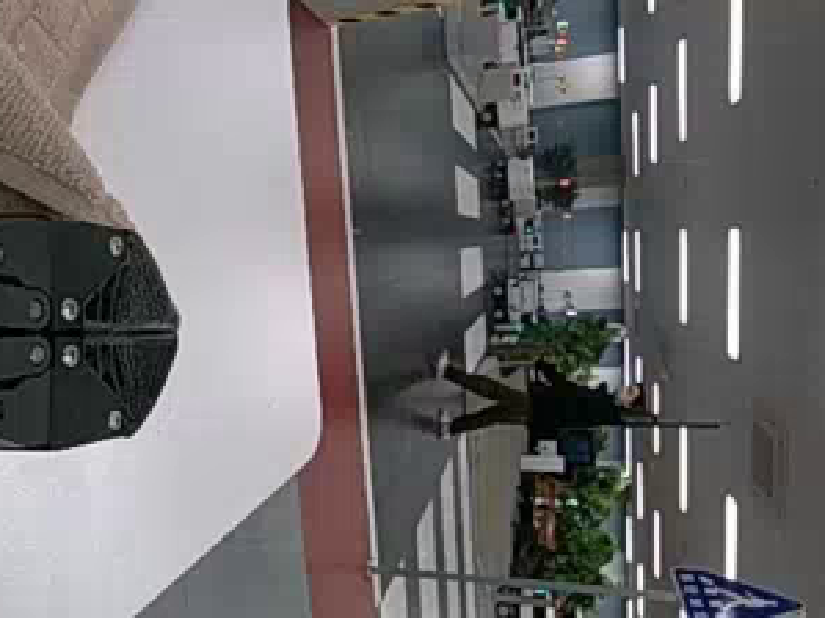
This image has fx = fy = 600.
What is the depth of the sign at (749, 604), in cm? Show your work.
Actual span: about 50.4 cm
Endpoints: (682, 604), (801, 604)
Span in the image = 801 - 682 = 119 px
Distance from the camera = focal length * actual span / span in the image = 600 * 50.4 / 119 = 254.1 cm
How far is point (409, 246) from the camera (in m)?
4.499
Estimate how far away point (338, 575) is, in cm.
302.4
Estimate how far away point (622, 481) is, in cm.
1221.1
